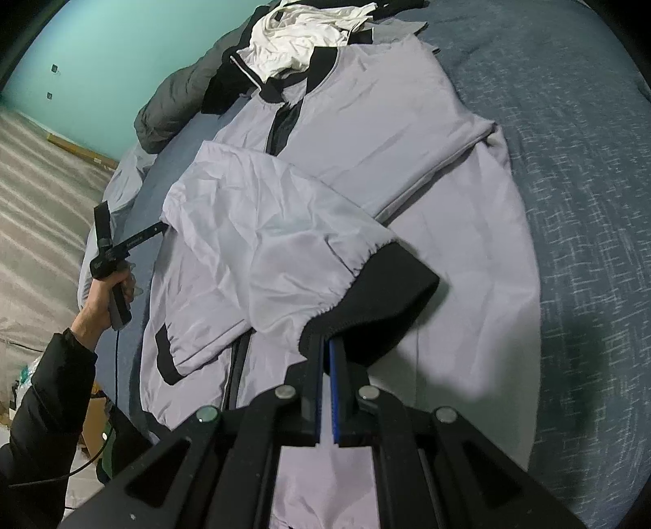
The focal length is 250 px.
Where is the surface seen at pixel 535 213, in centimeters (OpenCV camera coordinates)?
(15.5, -4.8, 13.1)

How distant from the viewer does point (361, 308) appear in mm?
136

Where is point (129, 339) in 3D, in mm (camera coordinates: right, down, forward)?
(-464, 146, 441)

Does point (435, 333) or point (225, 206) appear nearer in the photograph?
point (435, 333)

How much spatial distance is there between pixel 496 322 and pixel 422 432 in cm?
8.6

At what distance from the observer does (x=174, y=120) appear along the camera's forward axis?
799 millimetres

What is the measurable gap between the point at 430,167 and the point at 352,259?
0.327ft

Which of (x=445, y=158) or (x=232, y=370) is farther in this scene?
(x=232, y=370)

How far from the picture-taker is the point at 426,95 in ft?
0.612

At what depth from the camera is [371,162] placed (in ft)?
0.667

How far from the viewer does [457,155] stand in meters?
0.166

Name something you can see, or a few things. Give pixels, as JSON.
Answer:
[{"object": "sleeve", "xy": [252, 240]}]

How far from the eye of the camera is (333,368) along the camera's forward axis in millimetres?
95

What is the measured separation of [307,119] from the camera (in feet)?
0.965

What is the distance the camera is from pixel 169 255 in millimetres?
367

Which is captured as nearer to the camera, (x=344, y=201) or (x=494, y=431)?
(x=494, y=431)

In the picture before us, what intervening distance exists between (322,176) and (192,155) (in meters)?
0.582

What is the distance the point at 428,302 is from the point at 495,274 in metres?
0.046
